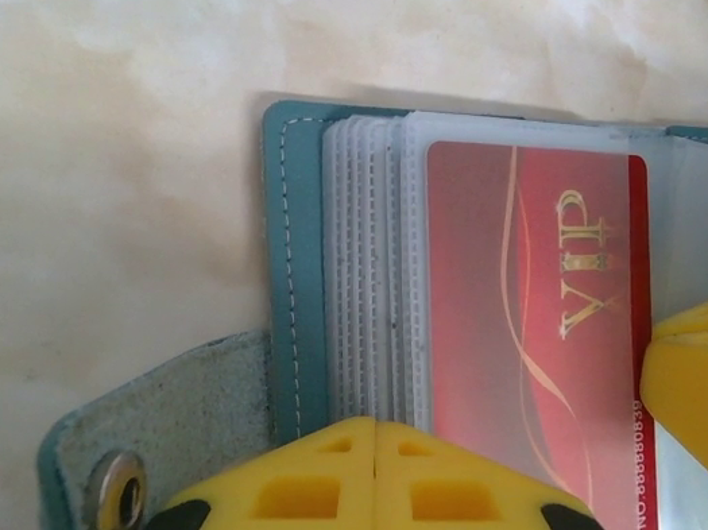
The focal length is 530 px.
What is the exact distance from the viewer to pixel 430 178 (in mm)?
94

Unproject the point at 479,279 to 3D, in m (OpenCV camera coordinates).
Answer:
(0.023, 0.003, 0.097)

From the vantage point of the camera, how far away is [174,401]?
0.265 ft

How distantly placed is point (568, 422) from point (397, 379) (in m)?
0.037

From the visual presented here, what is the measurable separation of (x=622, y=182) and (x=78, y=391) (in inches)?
4.33

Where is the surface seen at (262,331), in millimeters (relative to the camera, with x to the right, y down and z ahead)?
(-17, 12, 98)

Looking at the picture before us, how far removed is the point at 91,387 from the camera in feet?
0.291

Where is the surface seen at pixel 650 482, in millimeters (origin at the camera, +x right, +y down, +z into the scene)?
(63, 46, 110)

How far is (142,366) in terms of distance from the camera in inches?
3.60

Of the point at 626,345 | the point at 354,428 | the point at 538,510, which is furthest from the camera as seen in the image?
the point at 626,345

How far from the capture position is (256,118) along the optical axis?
0.099 m

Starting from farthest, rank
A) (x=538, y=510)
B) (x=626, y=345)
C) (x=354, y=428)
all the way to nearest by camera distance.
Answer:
(x=626, y=345) → (x=354, y=428) → (x=538, y=510)

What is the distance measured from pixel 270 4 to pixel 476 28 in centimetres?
4.6

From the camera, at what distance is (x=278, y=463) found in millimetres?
76

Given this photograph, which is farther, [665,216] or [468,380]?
[665,216]

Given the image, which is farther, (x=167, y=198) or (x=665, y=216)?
(x=665, y=216)

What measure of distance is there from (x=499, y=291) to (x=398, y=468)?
0.131 feet

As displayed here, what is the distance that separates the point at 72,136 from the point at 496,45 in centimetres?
8.9

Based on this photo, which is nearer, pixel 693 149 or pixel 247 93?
pixel 247 93

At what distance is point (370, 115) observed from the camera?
10.3 cm

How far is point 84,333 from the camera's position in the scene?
89 mm

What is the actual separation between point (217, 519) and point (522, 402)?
0.061 meters

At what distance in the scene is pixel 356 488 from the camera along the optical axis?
2.68 inches
